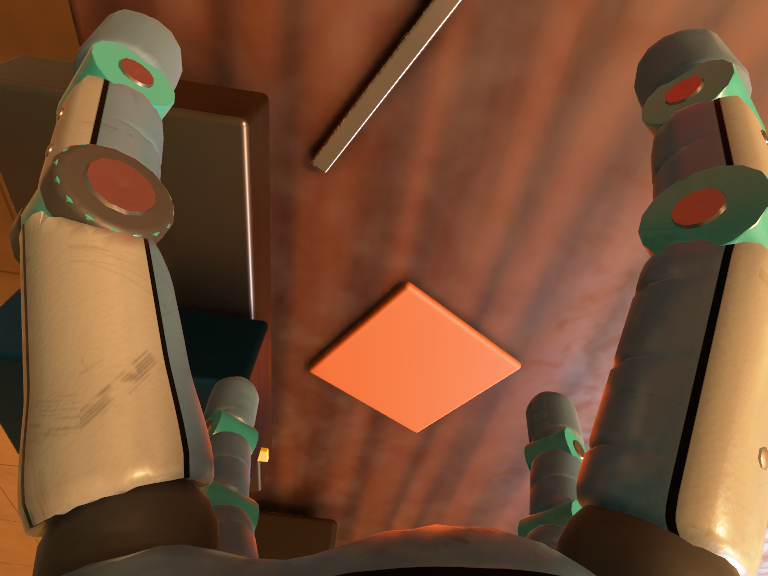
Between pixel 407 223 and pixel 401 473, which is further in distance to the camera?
pixel 401 473

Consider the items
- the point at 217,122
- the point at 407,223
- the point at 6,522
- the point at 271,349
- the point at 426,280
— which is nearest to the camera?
the point at 217,122

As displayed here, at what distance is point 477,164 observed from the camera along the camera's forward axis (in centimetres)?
29.5

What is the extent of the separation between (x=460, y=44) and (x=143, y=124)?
0.23 meters

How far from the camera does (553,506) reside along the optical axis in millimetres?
116

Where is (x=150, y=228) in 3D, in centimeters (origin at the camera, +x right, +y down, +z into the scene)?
(-3.0, -0.8, 6.1)

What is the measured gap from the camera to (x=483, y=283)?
0.35 metres

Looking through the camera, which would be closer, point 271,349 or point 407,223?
point 407,223

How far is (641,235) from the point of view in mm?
63

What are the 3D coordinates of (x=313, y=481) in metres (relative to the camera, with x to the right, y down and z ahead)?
(-0.079, 0.218, 0.536)

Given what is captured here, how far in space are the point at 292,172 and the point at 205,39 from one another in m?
0.09

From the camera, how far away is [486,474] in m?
0.51

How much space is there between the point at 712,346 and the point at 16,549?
3.51 meters

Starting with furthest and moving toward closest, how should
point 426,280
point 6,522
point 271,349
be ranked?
point 6,522 > point 271,349 > point 426,280

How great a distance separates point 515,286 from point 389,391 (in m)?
0.15

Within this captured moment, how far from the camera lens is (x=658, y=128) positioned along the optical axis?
7.6cm

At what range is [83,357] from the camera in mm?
48

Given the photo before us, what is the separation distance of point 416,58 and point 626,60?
113 mm

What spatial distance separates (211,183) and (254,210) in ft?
0.09

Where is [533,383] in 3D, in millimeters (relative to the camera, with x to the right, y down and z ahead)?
(131, 84, 417)

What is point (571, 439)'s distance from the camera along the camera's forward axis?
0.14 m

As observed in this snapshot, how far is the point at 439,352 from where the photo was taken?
0.39 m

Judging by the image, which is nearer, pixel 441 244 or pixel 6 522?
pixel 441 244
